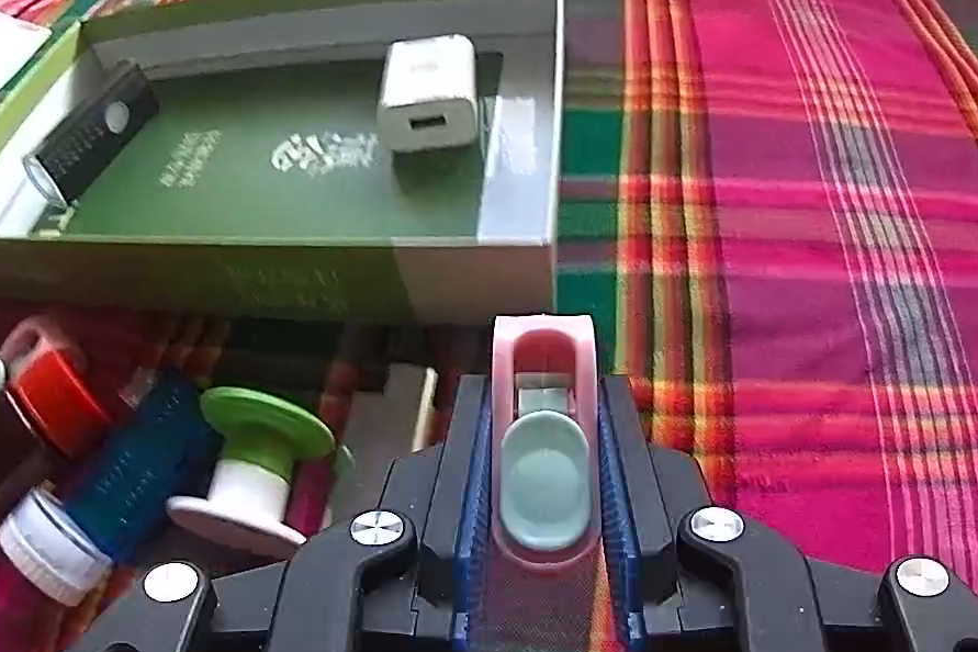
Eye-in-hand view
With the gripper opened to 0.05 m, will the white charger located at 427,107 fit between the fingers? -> yes
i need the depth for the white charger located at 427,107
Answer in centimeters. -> 22.0 cm
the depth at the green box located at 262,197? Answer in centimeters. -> 22.2 cm
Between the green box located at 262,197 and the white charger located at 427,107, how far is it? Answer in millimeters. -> 66 mm
